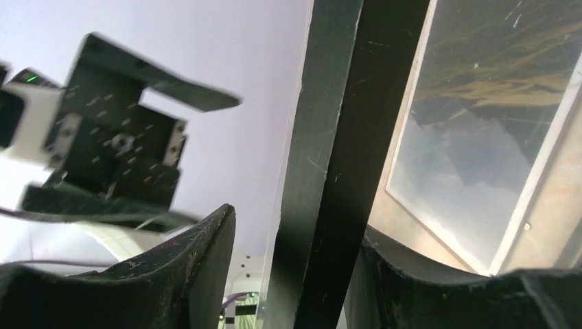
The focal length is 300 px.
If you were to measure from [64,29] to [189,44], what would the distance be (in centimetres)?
26.3

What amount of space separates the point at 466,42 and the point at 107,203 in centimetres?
51.2

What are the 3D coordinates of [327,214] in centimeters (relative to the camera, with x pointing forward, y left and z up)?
(9.2, -1.1, -1.5)

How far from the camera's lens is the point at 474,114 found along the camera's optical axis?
0.424 metres

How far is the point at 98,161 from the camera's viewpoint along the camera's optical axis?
0.745ft

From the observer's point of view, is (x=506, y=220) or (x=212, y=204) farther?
(x=212, y=204)

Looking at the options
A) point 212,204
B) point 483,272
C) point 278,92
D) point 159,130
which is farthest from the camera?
point 212,204

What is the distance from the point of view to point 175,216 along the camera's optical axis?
0.749ft

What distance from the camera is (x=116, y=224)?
0.721 ft

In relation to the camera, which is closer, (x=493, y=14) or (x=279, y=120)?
(x=493, y=14)

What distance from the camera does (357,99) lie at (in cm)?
7.9

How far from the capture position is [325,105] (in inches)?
3.34

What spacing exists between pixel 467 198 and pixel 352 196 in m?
0.409

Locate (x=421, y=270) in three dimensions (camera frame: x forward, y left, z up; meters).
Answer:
(0.070, -0.031, -0.025)

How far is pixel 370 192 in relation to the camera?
0.091 meters

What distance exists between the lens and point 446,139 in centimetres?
47.6

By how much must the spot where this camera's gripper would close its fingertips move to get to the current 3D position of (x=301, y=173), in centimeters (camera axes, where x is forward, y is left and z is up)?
(-5.2, -0.7, 1.8)

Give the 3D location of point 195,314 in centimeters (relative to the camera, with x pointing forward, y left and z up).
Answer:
(8.6, 2.8, -4.3)

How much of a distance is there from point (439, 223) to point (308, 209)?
0.454 m

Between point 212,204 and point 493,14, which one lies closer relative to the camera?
point 493,14

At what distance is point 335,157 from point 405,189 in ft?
1.751

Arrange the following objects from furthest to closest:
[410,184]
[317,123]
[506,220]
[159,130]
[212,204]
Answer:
[212,204]
[410,184]
[506,220]
[159,130]
[317,123]

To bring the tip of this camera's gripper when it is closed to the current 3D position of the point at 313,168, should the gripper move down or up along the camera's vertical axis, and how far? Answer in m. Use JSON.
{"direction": "up", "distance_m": 0.020}

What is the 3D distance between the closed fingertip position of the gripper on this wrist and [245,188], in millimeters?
689

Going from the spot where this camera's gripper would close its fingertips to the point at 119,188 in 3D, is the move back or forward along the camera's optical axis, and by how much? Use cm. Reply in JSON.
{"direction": "forward", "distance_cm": 8.4}

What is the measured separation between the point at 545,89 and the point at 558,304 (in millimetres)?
402

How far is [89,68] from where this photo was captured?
20.9cm
